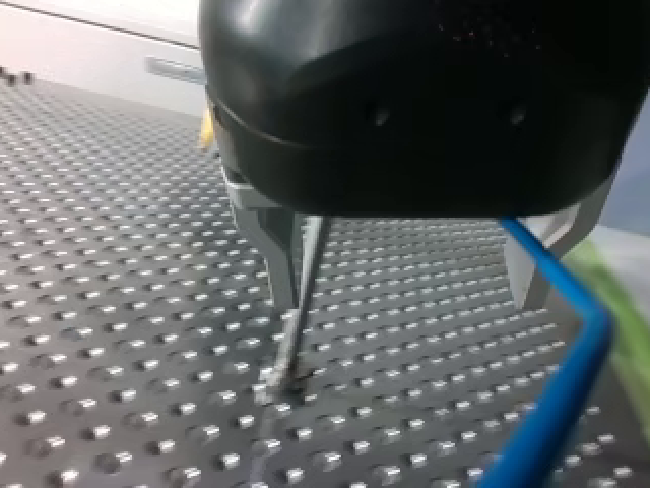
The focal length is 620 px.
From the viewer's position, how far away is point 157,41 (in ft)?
3.60

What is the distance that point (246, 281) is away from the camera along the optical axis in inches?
12.22

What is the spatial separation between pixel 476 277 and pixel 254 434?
0.22 meters

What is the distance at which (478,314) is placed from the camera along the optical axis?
33.1 centimetres

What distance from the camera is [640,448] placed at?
0.24 m

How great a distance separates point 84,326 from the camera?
0.798 feet

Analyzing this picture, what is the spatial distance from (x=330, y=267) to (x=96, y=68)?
0.93 meters

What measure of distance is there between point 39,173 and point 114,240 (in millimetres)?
109

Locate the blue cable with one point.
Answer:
(561,397)

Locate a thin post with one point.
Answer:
[305, 297]

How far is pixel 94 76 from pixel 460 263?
92.6cm

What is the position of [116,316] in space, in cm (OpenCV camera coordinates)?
(-8.4, 2.9, 25.5)

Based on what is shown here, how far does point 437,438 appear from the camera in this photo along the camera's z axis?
220mm

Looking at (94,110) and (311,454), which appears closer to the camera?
(311,454)

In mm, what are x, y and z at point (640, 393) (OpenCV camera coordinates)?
(150, 71, 284)

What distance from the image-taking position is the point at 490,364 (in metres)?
0.28

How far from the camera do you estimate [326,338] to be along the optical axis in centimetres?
27.1

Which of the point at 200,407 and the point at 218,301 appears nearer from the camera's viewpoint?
the point at 200,407

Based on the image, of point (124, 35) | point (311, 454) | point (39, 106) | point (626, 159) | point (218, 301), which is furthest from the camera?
point (124, 35)
